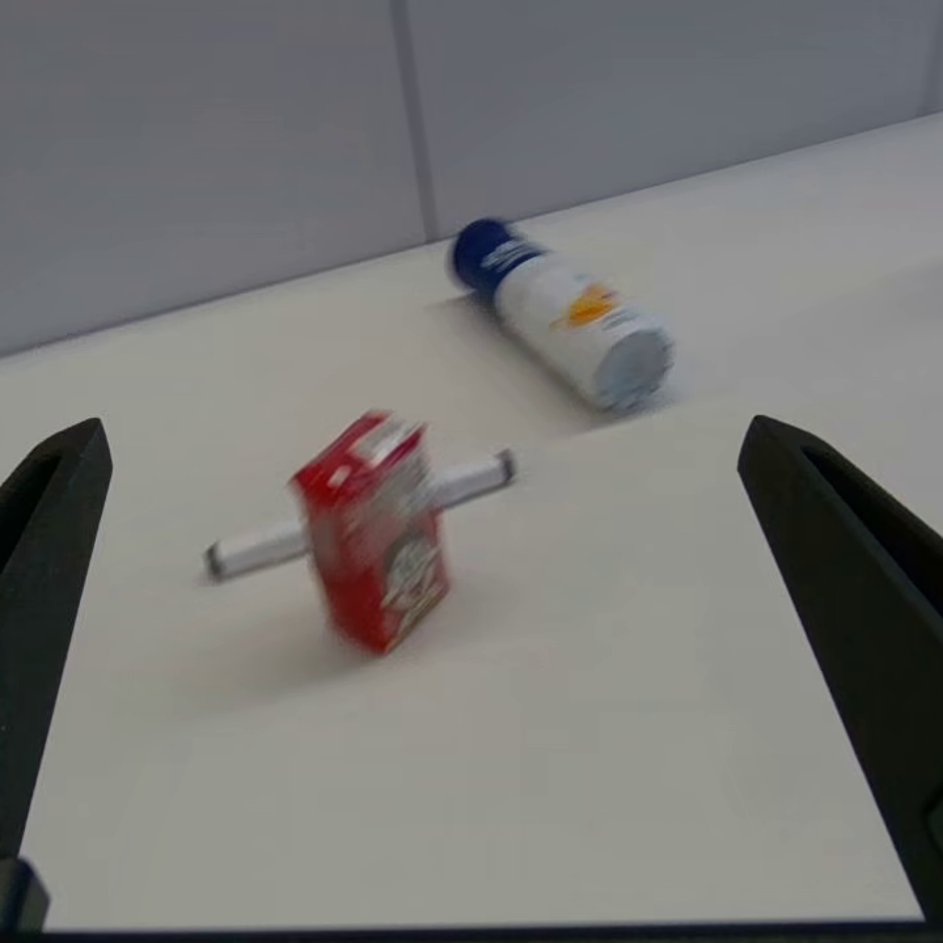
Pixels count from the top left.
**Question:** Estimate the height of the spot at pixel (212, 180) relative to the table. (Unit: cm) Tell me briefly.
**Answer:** Its height is 8.5 centimeters.

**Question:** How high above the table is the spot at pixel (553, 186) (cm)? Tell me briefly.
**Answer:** It's 1.8 centimeters up.

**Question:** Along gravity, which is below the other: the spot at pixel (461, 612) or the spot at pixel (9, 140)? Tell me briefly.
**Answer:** The spot at pixel (461, 612) is lower.

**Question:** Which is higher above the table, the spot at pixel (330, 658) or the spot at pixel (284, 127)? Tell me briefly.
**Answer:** It's the spot at pixel (284, 127).

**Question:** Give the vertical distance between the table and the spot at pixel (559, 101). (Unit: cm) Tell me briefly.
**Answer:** It's 7.8 centimeters up.

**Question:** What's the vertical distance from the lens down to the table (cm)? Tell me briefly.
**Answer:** It's 26.3 centimeters up.

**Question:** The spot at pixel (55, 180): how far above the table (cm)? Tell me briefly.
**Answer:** It's 11.1 centimeters up.

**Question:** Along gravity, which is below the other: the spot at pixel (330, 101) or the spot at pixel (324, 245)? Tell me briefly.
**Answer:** The spot at pixel (324, 245) is lower.

